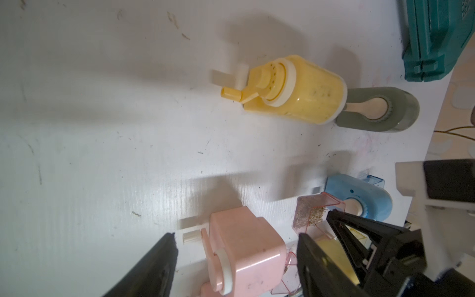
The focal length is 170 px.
Q: How far do the fingertips need to slide left or right to match up with the pink sharpener in centimetres? Roughly is fine. Use a full sentence.
A: To line the gripper up with the pink sharpener, it needs to move 1 centimetre to the right.
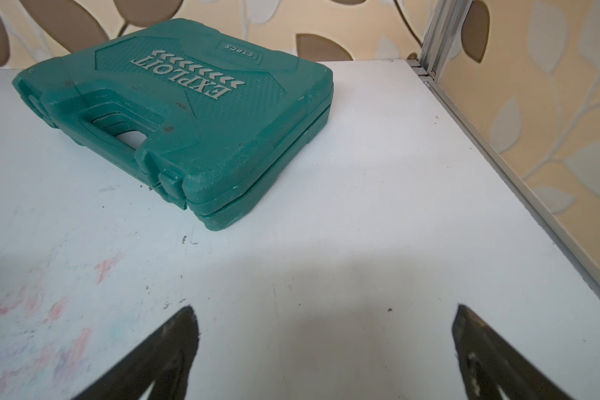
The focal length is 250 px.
Q: How far do the fingertips need to slide left or right to match up with the closed green tool case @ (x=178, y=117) in centimetres? Roughly is fine. Use a full sentence.
A: To line the gripper up with the closed green tool case, it needs to move 11 centimetres to the left.
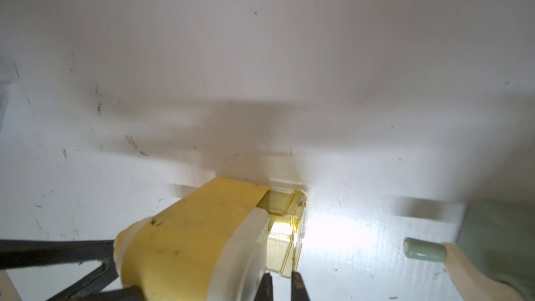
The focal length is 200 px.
Q: How far do the fingertips need to slide left or right to match up with the yellow sharpener @ (x=190, y=258) in centimetres? Roughly is fine. Use a full sentence.
A: To line the gripper up with the yellow sharpener @ (x=190, y=258), it needs to move 4 centimetres to the left.
